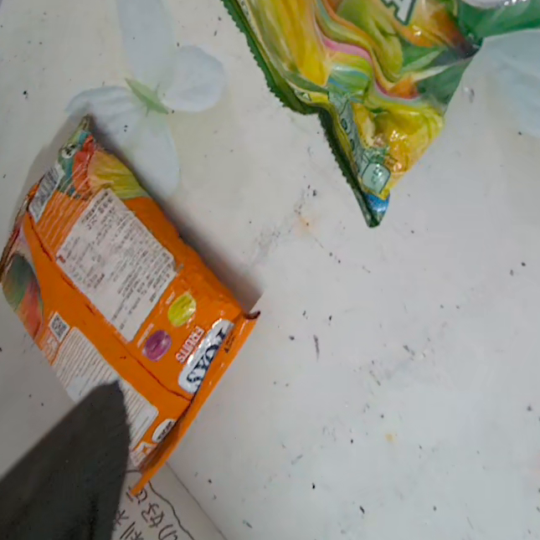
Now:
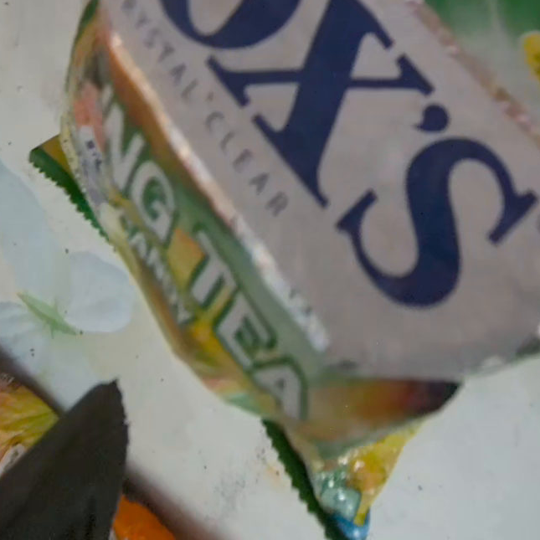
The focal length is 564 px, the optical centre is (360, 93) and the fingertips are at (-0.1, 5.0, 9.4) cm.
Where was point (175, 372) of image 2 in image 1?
[245, 141]
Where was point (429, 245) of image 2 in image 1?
out of view
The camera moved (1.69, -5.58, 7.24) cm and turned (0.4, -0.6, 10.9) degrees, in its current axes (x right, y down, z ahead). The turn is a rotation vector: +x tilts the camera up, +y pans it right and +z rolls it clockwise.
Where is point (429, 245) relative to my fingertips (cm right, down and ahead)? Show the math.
Same point in image 1: out of view, so can't triangulate
Depth by eye: about 6.6 cm
Right of the camera: about 0.8 cm
Down from the camera: about 1.6 cm
Offset = (right, down, depth) - fingertips = (0.8, 1.6, 6.6) - (-0.1, 5.0, 9.4) = (0.9, -3.4, -2.8) cm
Would closing now pinch that exact spot? no
